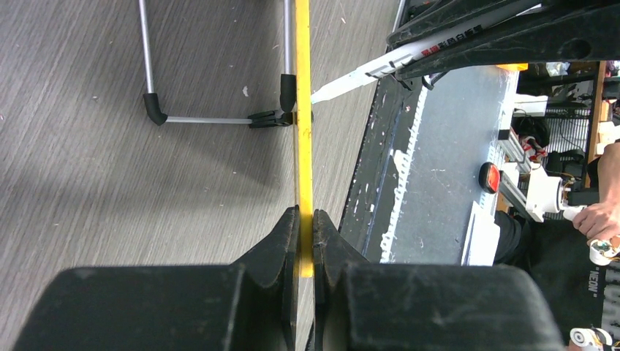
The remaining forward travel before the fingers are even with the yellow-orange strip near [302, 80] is 3.1 cm.
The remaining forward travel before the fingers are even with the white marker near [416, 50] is 6.7 cm.
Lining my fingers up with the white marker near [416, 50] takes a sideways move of 5.6 cm to the right.
